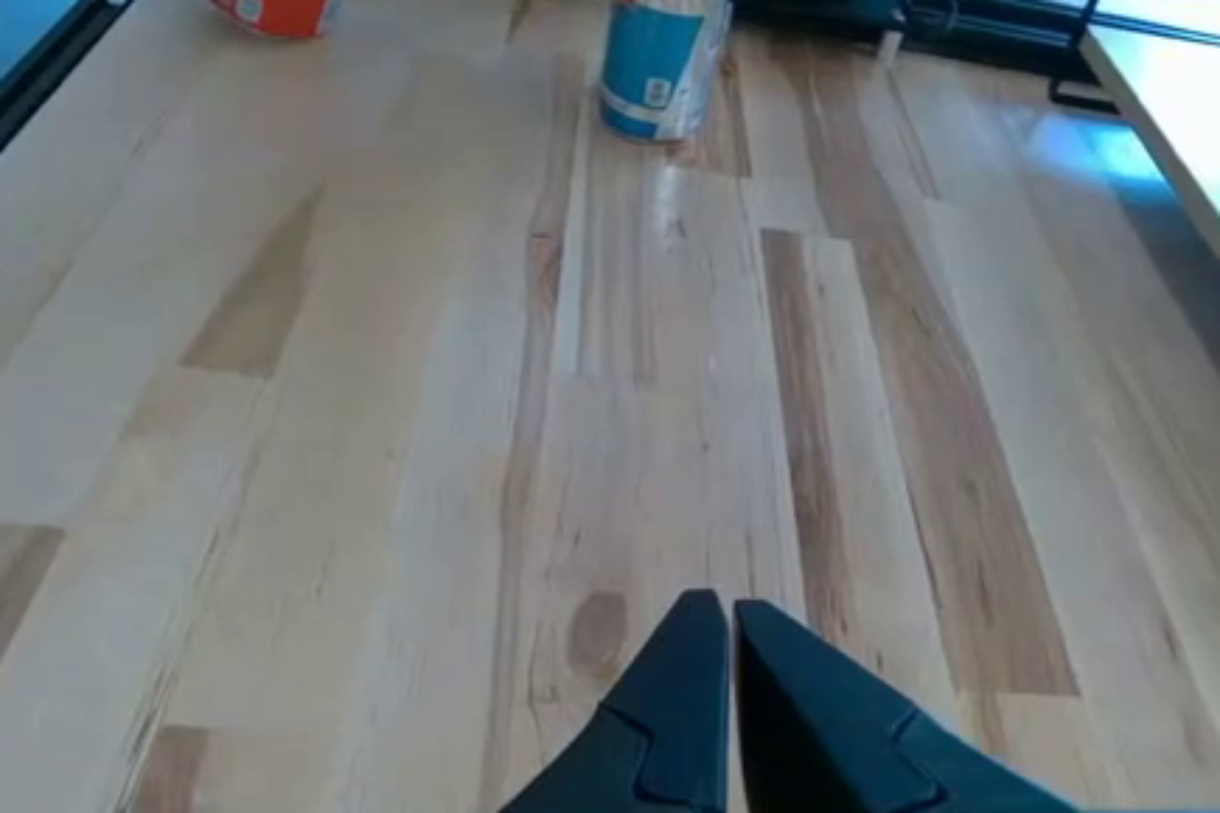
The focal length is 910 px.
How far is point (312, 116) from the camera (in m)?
0.415
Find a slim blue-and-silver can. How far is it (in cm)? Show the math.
Position in the image: (654, 23)
Edge pixels: (606, 43), (717, 59)
Apparent span = √((717 − 606)² + (59 − 43)²) = 112 px
Real span ≈ 5.2 cm
Depth = focal length × real span ÷ apparent span = 910 × 5.2 ÷ 112 = 42.2 cm
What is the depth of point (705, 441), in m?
0.328
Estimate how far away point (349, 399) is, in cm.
31.1
